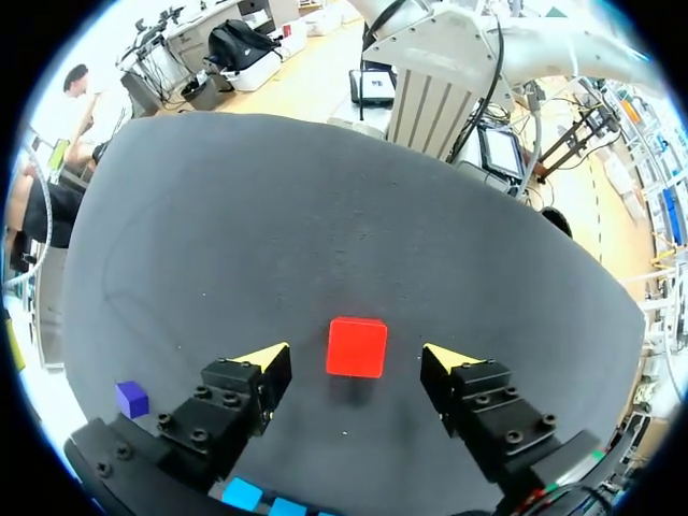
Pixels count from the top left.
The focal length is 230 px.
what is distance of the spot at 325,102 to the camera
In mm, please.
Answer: 1101
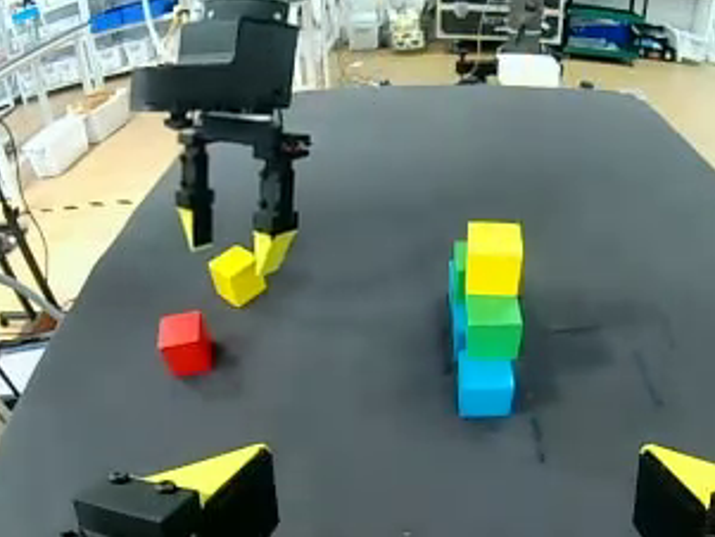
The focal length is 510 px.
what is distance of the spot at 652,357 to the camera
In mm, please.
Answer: 294
